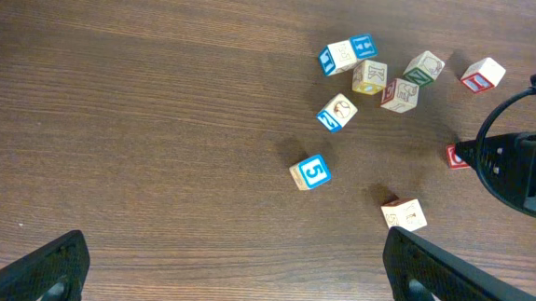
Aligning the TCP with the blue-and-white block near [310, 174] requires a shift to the right.
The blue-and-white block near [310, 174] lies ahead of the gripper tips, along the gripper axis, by 209 mm.
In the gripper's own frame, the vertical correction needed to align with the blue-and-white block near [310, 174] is 109 mm down.
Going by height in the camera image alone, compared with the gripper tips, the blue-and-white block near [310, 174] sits higher.
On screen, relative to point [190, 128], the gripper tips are lower.
